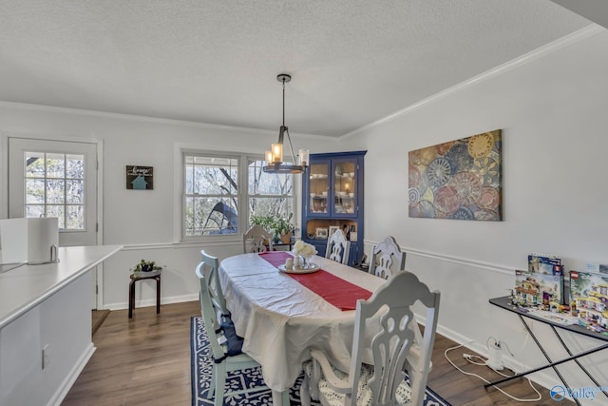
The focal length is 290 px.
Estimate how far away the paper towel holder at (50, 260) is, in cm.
192.5
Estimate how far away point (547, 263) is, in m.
2.074
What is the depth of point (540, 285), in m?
2.053
